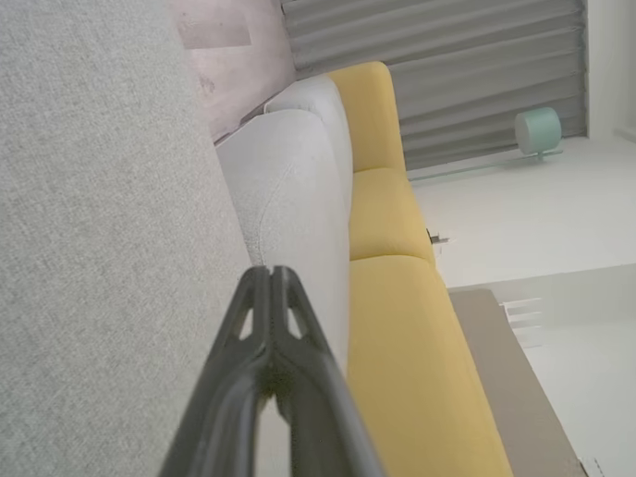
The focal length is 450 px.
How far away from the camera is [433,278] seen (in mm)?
1604

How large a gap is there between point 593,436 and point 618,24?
2.943m

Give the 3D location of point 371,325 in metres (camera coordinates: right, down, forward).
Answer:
(0.152, 0.257, 1.347)

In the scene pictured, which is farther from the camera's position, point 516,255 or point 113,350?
point 516,255

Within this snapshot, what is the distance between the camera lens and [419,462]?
0.891 meters

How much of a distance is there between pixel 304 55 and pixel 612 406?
9.543ft

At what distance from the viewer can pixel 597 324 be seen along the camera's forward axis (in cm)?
203.2

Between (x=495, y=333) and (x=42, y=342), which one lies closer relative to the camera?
(x=42, y=342)

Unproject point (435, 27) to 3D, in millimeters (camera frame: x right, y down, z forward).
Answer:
(831, -1513, 3338)

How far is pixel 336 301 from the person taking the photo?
964 mm

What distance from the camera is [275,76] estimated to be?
8.571ft

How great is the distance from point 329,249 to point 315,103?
970 mm

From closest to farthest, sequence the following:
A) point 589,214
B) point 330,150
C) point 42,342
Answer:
point 42,342
point 330,150
point 589,214

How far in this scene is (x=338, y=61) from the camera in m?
3.454

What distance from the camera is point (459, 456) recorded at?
899mm

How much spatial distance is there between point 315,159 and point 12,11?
98.4 cm

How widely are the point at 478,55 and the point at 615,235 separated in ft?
5.959

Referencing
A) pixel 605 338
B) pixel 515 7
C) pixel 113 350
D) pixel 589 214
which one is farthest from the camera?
pixel 515 7

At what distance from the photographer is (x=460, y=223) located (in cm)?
262.8

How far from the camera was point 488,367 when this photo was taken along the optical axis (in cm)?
154.9

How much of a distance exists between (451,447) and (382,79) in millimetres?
2290

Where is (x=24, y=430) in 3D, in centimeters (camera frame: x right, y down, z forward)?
(-9.6, 6.3, 13.5)

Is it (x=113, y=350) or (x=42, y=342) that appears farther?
(x=113, y=350)
